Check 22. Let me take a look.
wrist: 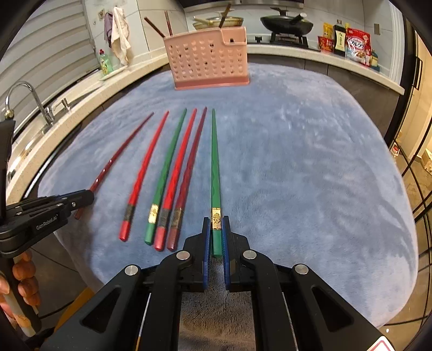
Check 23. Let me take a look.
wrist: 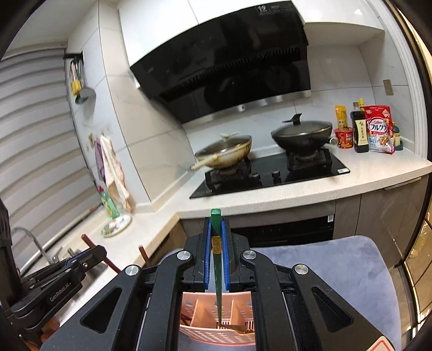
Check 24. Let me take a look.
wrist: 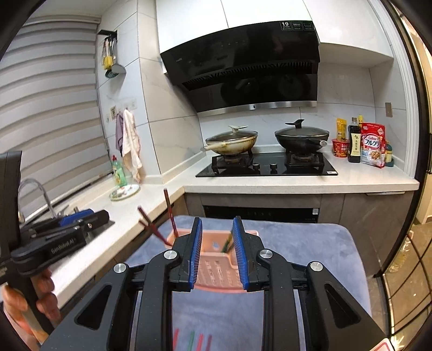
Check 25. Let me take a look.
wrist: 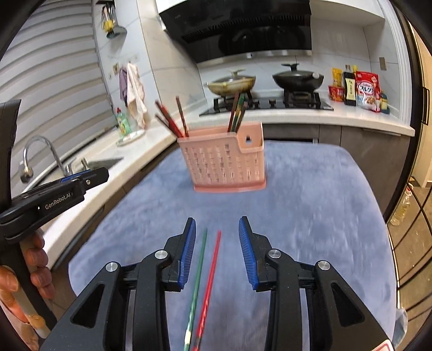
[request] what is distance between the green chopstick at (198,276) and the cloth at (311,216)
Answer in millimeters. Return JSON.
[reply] {"value_mm": 237}
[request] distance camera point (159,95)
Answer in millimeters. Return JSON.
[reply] {"value_mm": 825}
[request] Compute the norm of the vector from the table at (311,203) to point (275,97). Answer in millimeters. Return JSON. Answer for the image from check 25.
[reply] {"value_mm": 995}
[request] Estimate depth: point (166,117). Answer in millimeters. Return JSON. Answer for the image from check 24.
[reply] {"value_mm": 936}
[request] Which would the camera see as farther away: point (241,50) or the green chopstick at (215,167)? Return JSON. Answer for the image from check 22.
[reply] {"value": "point (241,50)"}
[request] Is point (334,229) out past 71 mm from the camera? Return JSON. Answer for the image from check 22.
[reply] {"value": true}
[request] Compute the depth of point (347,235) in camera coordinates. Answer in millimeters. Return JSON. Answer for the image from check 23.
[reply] {"value_mm": 546}
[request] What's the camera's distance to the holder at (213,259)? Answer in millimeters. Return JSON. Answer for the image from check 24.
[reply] {"value_mm": 287}
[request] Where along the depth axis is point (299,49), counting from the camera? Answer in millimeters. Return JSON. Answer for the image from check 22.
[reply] {"value_mm": 519}
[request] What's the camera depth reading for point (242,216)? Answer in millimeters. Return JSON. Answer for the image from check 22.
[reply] {"value_mm": 144}
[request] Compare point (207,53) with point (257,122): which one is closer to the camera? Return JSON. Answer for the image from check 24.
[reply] {"value": "point (207,53)"}
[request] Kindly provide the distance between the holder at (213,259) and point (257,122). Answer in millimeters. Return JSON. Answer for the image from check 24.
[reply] {"value_mm": 1085}
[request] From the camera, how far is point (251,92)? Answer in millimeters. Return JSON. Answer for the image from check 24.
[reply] {"value_mm": 974}
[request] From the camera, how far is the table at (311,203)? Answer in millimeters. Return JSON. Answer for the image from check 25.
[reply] {"value_mm": 318}
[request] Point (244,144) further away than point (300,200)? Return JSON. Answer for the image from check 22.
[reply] {"value": true}
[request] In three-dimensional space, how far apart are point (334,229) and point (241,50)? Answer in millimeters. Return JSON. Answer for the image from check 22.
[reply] {"value_mm": 362}
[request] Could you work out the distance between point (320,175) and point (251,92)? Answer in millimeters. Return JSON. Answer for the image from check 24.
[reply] {"value_mm": 686}
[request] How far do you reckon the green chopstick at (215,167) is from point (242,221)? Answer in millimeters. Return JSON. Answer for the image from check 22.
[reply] {"value_mm": 68}
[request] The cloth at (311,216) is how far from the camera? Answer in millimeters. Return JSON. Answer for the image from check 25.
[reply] {"value_mm": 291}
